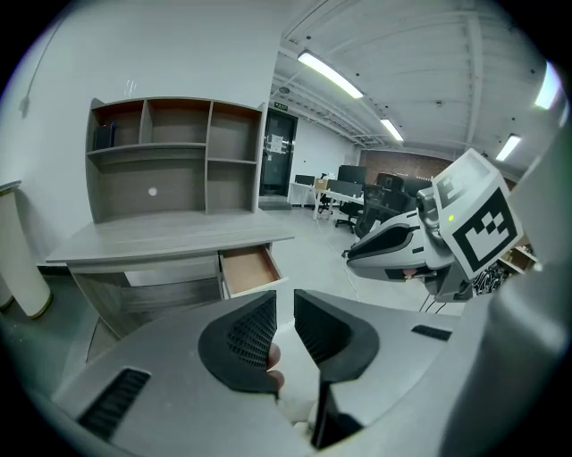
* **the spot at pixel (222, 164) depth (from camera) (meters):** 0.7
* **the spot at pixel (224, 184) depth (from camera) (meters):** 0.7
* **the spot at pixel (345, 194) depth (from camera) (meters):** 2.4
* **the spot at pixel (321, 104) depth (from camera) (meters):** 2.4
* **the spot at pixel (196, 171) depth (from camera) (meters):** 0.6
